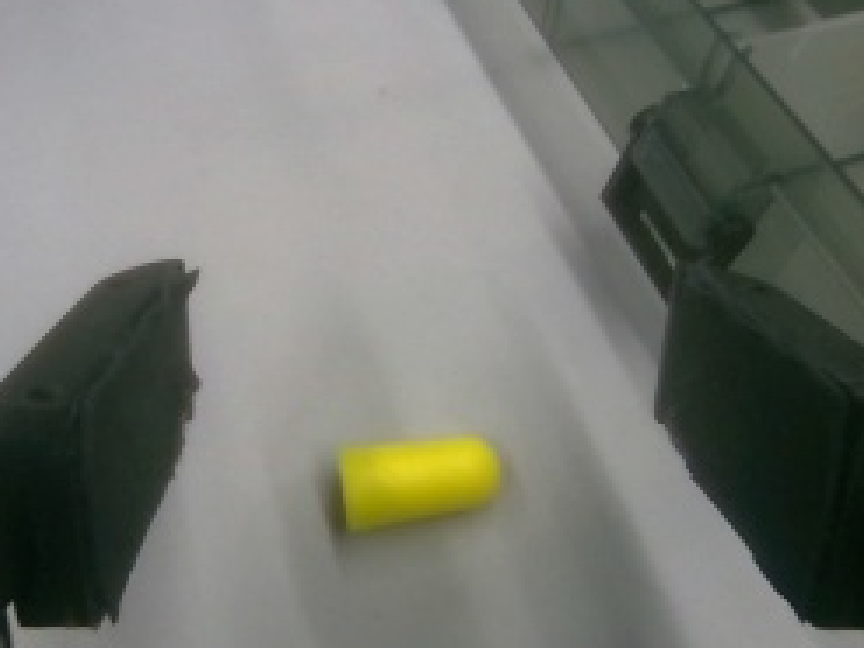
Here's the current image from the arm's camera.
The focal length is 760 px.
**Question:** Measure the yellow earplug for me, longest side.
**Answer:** 25 millimetres

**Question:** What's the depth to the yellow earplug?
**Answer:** 112 millimetres

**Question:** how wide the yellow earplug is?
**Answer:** 12 millimetres

